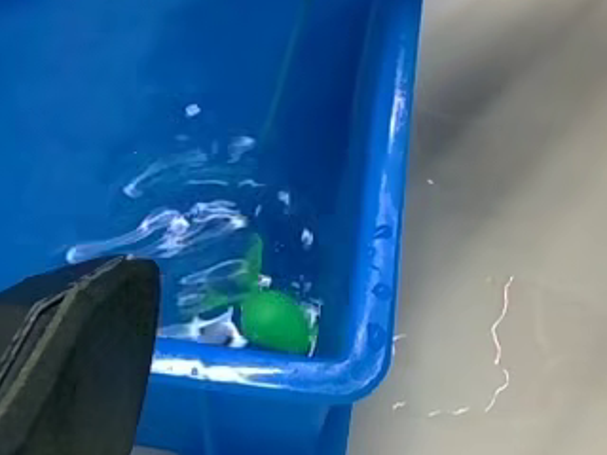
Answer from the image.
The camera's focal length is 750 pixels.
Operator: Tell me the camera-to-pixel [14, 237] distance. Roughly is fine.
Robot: Maybe 25 centimeters.
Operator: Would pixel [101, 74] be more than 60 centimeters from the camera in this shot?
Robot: no
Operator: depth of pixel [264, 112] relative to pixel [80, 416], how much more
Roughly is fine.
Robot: Depth difference is 22 centimeters.
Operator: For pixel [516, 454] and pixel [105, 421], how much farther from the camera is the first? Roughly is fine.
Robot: by 16 centimeters
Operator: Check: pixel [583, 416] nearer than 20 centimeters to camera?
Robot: no
